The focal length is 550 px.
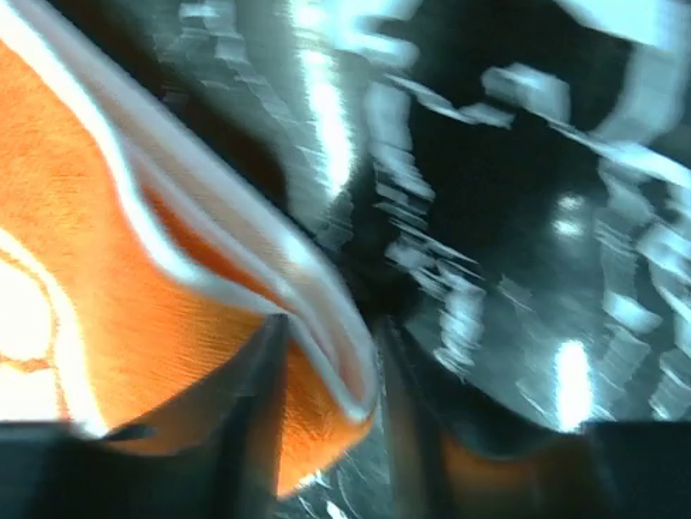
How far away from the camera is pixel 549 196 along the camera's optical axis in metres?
0.122

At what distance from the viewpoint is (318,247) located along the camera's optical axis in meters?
0.145

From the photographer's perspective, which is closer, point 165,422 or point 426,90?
point 165,422

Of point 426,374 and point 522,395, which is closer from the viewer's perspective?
point 426,374

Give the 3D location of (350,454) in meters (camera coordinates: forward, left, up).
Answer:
(0.189, -0.002, -0.067)

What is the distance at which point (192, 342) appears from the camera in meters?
0.130

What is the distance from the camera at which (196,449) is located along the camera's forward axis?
0.066 meters

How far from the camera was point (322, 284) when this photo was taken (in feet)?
0.447

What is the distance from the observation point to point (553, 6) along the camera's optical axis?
0.337 ft

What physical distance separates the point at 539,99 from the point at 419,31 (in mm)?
28

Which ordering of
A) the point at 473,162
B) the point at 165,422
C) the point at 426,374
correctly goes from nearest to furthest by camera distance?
the point at 165,422 → the point at 426,374 → the point at 473,162

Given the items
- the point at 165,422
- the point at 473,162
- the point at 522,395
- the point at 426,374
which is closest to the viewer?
the point at 165,422

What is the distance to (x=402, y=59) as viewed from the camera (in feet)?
0.379

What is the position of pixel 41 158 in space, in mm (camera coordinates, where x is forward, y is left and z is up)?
(128, 72, 24)

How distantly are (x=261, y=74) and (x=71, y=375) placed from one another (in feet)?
0.335

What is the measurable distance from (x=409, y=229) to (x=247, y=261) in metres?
0.040

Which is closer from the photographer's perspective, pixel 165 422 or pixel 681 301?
pixel 165 422

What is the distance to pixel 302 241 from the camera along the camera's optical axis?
5.48 inches

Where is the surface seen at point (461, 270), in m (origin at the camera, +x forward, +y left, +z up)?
(0.138, -0.029, -0.003)

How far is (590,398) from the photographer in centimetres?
14.9

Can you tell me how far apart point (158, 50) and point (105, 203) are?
0.038m

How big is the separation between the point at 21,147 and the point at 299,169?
66 millimetres

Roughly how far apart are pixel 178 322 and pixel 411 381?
5.7 centimetres
